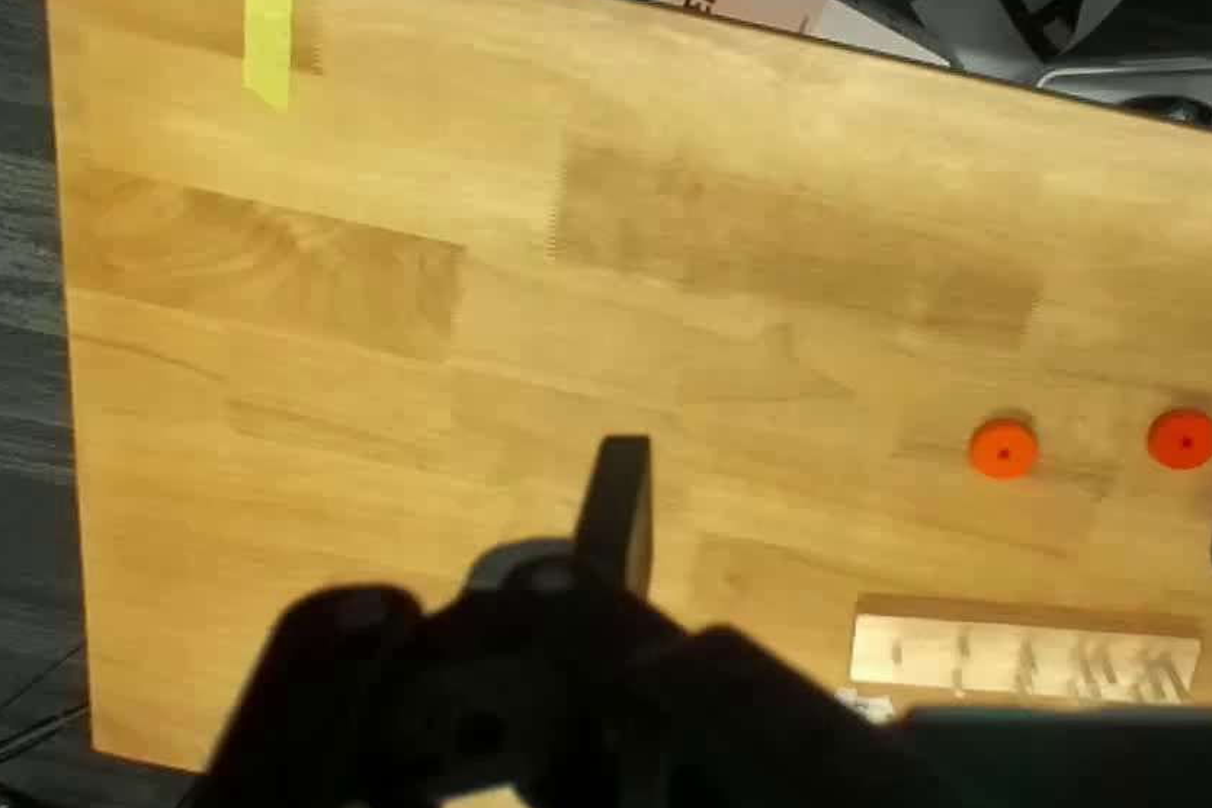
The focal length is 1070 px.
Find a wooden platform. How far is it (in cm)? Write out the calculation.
Location: (948, 651)
Edges: (850, 648), (1197, 666)
Size in the image = sqrt((1197 - 850)^2 + (666 - 648)^2) = 347 px
Physical size: about 21.8 cm
Distance from the camera = focal length * physical size / size in the image = 1070 * 21.8 / 347 = 67.2 cm
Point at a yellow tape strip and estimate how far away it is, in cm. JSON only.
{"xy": [268, 19], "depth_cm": 55.8}
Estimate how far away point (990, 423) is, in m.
0.626
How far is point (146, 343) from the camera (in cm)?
64.3
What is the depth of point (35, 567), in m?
1.717
